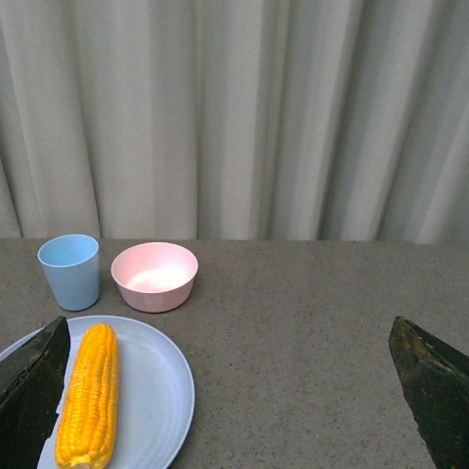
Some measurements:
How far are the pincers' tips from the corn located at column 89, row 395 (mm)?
About 295 mm
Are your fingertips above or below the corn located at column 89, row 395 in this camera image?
Above
